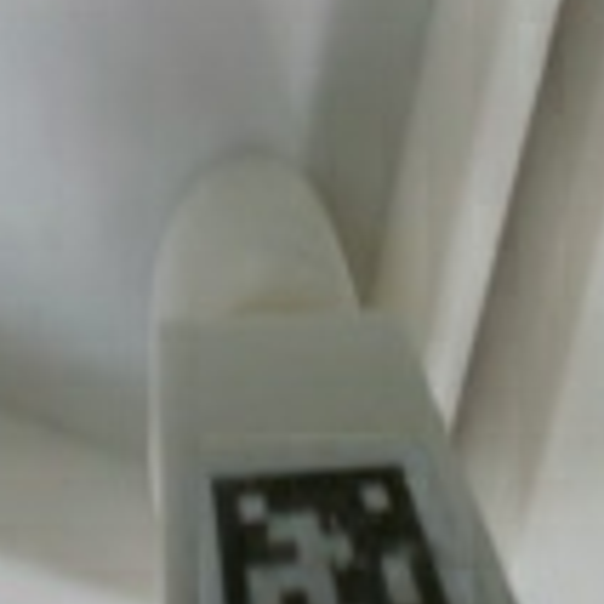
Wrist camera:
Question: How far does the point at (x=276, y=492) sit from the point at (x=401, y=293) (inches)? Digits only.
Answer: 2.3

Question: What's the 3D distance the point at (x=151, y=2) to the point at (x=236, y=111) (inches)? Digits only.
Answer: 0.6

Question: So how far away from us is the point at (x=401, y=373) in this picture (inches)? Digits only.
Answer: 4.1

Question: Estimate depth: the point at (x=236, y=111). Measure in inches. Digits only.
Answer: 5.7

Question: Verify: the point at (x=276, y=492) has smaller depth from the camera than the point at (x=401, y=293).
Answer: yes

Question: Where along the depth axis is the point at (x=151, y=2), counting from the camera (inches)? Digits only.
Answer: 5.5

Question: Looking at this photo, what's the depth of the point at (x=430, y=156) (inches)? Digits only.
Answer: 5.5

